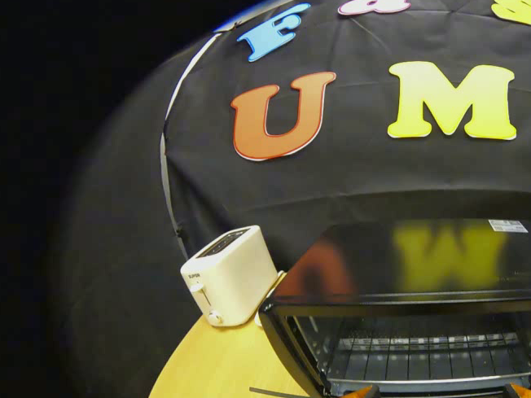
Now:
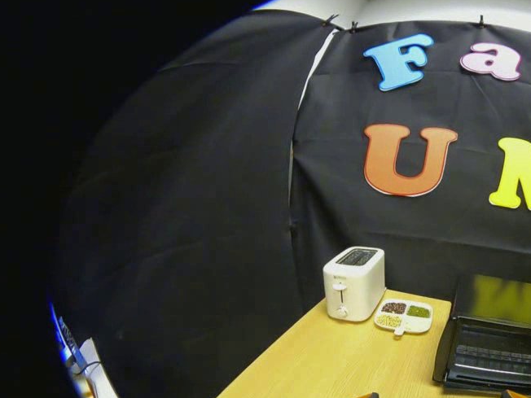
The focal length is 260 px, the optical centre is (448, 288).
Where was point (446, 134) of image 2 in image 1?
[321, 77]
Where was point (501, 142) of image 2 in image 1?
[392, 69]
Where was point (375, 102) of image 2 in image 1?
[243, 75]
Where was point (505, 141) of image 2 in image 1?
[398, 66]
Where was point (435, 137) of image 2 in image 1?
[308, 83]
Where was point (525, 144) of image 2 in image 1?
[425, 65]
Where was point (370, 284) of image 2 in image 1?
[233, 274]
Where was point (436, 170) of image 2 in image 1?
[313, 116]
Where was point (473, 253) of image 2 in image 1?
[380, 203]
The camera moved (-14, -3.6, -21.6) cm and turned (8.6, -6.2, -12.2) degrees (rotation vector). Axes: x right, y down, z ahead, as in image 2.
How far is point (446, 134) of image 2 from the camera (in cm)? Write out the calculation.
In image 1: (321, 77)
Lens distortion: too large to triangulate
Depth ≈ 72.0 cm
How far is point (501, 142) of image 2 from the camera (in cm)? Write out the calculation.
In image 1: (392, 69)
Lens distortion: too large to triangulate
Depth ≈ 75.0 cm
